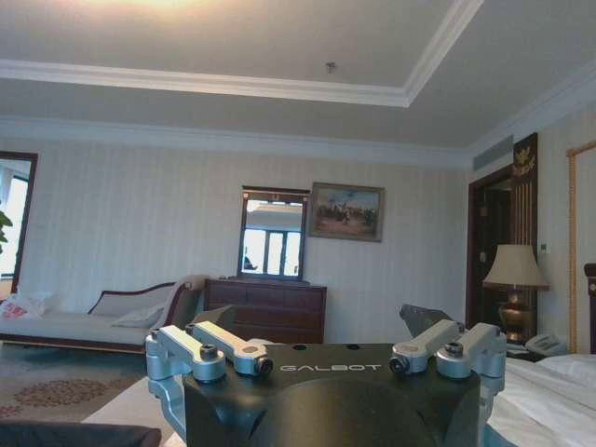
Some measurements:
Prompt: Out of the point at (335, 81) and the chaise at (102, 317), which one is the farther away?
A: the point at (335, 81)
B: the chaise at (102, 317)
Response: B

Prompt: Give the depth of the dresser at (264, 310) relative to the camera.
A: 3.42 m
B: 6.80 m
Response: A

Prompt: What distance is the painting at (346, 211) from the camera at?
A: 4.02 m
B: 1.99 m
Response: A

Prompt: how about the point at (237, 58), is it farther than 1 m from the camera
A: No
B: Yes
Response: B

Prompt: Given the point at (521, 290) and the point at (431, 192), return the one closer to the camera.
A: the point at (431, 192)
B: the point at (521, 290)
Response: B

